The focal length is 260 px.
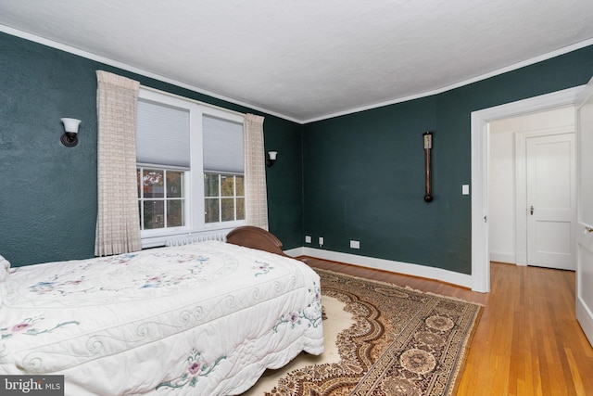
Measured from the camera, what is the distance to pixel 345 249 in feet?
14.8

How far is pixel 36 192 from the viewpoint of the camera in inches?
90.4

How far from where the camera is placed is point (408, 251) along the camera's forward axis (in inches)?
151

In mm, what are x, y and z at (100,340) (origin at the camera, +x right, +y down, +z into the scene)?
(-791, 576, 1045)

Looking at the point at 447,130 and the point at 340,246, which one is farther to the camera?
the point at 340,246

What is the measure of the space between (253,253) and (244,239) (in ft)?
2.13

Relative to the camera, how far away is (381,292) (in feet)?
10.2

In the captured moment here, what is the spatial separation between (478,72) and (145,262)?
3949 mm

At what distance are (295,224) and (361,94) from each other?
2528mm

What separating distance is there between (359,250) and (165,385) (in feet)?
11.7

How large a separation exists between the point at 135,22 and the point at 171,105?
110 centimetres

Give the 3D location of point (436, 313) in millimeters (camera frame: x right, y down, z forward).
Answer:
(1387, 1144, 2559)

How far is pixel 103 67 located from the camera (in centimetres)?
267

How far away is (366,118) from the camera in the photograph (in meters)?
4.25

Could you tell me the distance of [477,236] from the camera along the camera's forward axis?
3150 mm

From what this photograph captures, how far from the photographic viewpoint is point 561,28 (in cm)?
221

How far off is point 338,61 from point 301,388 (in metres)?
2.89

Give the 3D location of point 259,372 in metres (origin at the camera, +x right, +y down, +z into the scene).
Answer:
(-0.22, 1.05, 1.56)

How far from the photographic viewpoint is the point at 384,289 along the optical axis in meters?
3.19

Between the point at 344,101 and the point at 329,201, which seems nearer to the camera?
the point at 344,101

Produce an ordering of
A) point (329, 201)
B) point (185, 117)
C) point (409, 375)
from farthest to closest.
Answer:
1. point (329, 201)
2. point (185, 117)
3. point (409, 375)

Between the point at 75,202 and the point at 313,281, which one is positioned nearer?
the point at 313,281

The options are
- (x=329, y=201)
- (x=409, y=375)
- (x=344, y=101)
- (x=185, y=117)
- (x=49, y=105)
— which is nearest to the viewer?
(x=409, y=375)
